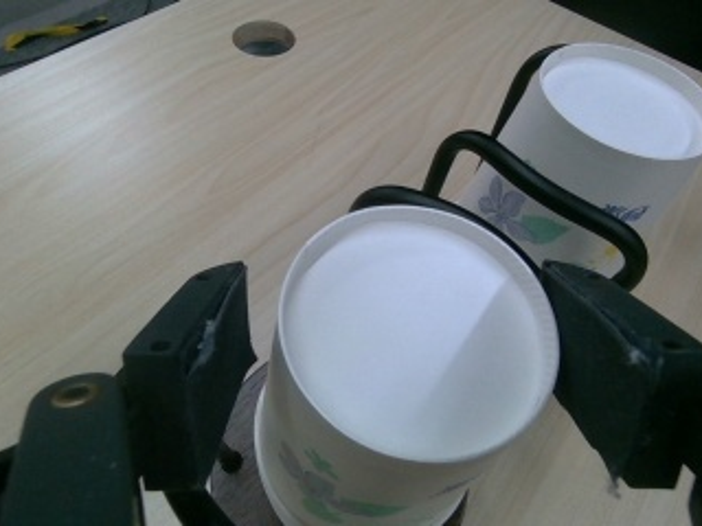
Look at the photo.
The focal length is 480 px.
1. Would you say the spot at pixel column 266, row 242 or the spot at pixel column 130, row 55 is farther from the camera?
The spot at pixel column 130, row 55
2. Would you say the spot at pixel column 400, row 213 or the spot at pixel column 332, row 117 is farther from the camera?
The spot at pixel column 332, row 117
3. Would you say the spot at pixel column 413, row 461 or the spot at pixel column 112, row 93 is farther from the camera?
The spot at pixel column 112, row 93
4. Say the depth of the spot at pixel column 420, row 323.
87 mm
5. how far the spot at pixel column 420, row 323 from the spot at pixel column 413, row 461
24 mm
